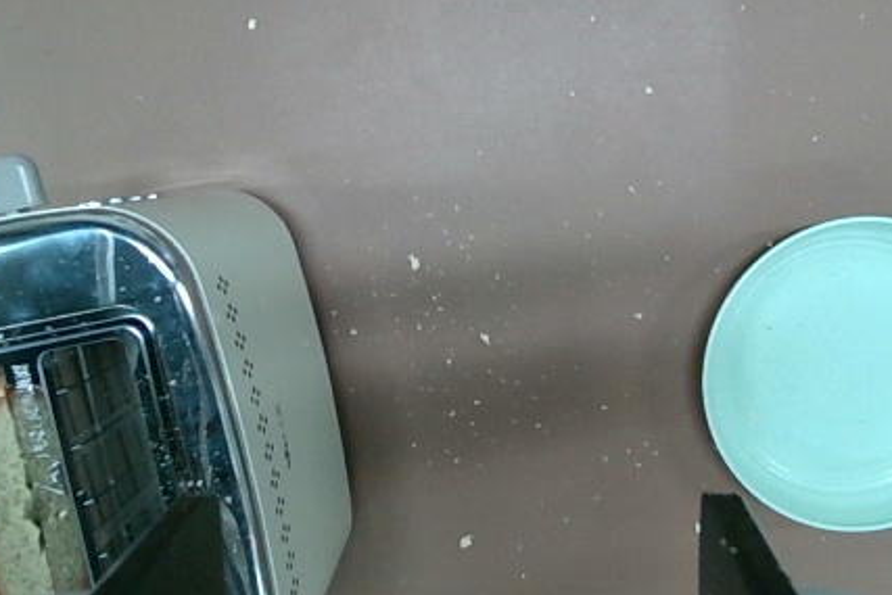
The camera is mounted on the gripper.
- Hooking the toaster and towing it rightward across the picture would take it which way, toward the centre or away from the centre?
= toward the centre
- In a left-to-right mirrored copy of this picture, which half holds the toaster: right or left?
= right
